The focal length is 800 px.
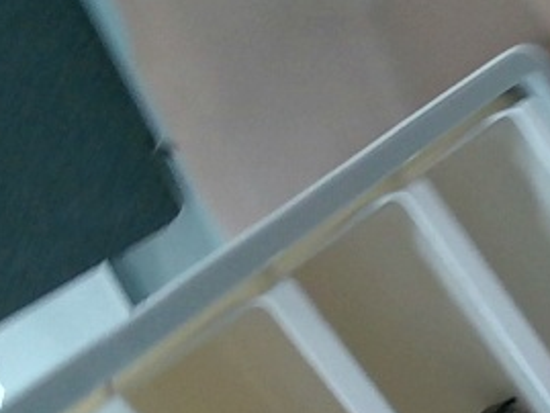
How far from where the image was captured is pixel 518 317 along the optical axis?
29.0 centimetres

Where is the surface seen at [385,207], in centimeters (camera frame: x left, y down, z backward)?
(-4.1, 0.0, -29.6)

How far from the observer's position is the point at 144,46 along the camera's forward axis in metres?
0.68

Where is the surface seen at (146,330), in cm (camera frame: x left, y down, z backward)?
(3.7, 3.7, -24.4)

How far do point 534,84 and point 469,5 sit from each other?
60 mm

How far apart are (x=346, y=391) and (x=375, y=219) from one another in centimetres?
7.2

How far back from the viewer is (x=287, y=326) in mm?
264

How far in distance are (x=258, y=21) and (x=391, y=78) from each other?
0.12m

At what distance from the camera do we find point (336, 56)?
0.46 meters

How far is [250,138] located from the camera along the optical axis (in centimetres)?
61.0

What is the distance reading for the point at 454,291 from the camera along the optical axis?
12.03 inches

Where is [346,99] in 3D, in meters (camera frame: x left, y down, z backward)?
(-0.043, -0.063, -0.477)

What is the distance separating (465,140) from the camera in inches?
12.51

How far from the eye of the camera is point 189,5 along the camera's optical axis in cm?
58.1

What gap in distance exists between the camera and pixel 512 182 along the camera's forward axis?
1.127 ft
